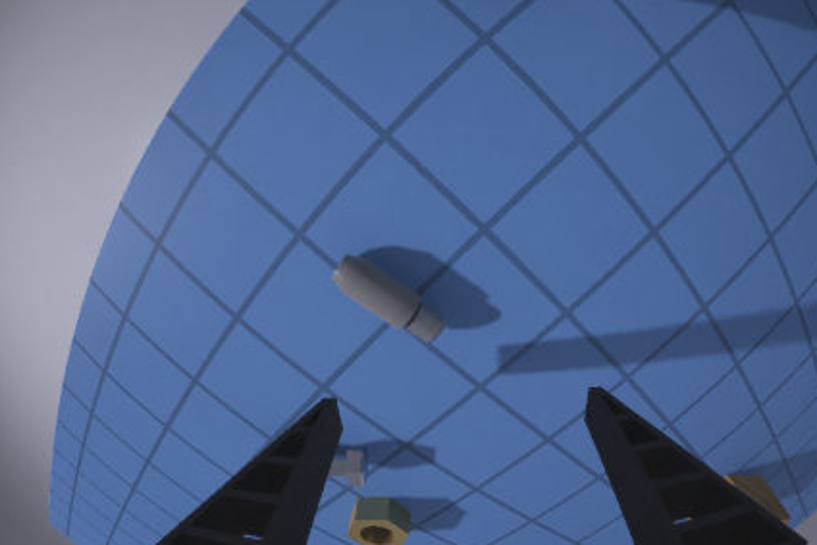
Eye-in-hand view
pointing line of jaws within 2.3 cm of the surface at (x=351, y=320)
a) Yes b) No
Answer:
b
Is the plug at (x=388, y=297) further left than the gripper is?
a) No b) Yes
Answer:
b
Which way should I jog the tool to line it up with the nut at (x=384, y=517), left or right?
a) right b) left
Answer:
b
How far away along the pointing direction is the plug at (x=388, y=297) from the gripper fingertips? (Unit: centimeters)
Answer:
1.8 cm
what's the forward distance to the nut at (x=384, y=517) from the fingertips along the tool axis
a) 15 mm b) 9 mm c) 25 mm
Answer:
c
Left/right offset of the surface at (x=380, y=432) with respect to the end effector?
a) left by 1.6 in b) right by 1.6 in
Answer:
a
